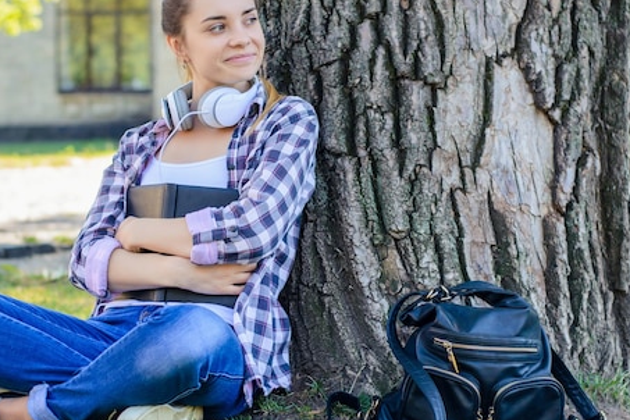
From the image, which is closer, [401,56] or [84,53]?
[401,56]

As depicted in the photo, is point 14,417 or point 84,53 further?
point 84,53

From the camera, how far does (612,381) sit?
3.74 metres

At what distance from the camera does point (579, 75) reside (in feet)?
11.8

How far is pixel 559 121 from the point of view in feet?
11.8

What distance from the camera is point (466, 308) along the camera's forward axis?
322cm

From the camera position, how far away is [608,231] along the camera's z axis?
12.3 ft

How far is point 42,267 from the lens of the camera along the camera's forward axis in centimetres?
725

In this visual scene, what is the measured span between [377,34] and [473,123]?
395 millimetres

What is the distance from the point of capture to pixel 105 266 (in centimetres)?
353

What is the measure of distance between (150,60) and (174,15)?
20.5 meters

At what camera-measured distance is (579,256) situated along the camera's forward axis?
368cm

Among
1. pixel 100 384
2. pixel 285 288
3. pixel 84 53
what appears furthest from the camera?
pixel 84 53

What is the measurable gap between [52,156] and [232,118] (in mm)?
14276

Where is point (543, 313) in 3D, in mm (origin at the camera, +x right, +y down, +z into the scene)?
(702, 319, 3664)

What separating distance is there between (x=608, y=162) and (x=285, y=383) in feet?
3.98

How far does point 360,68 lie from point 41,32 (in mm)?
20569

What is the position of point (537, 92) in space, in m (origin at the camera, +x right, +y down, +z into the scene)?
(0.67, -0.35, 3.56)

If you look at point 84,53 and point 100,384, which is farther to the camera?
point 84,53

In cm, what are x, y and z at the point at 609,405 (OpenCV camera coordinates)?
(92, 61, 371)

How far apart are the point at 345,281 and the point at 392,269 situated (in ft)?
0.52

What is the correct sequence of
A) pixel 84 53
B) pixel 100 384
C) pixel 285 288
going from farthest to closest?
pixel 84 53 → pixel 285 288 → pixel 100 384

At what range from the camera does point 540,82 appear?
3556 millimetres
